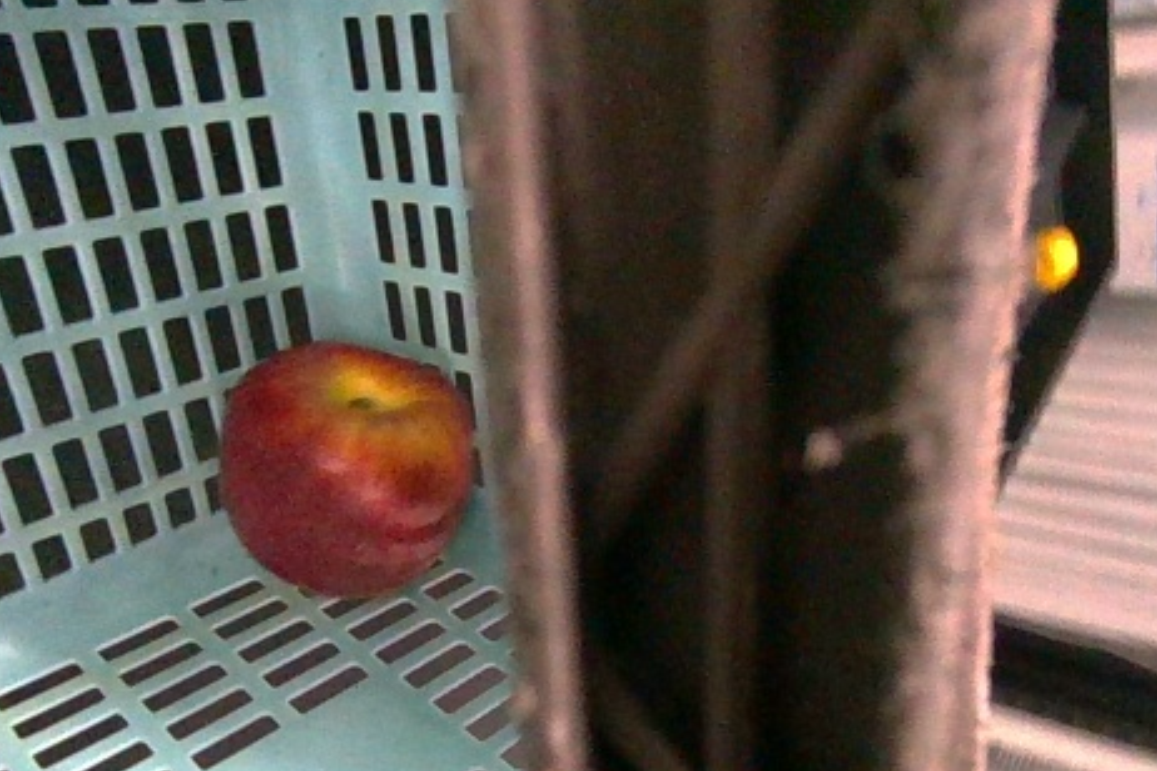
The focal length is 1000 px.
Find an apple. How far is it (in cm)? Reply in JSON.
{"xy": [351, 464], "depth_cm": 29.5}
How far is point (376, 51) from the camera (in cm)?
30.0
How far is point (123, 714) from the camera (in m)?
0.283
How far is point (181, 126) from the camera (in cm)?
28.9
